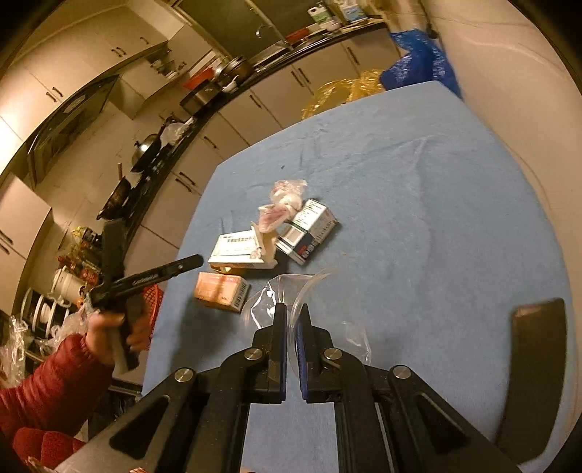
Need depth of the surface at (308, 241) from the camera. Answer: Roughly 27.3 cm from the viewpoint.
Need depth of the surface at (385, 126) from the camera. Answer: Roughly 33.1 cm from the viewpoint.
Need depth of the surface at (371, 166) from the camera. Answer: Roughly 30.4 cm from the viewpoint.
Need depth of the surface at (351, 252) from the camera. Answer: Roughly 25.6 cm from the viewpoint.
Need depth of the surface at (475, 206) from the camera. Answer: Roughly 18.3 cm from the viewpoint.
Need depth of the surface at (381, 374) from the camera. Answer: Roughly 6.9 cm from the viewpoint.
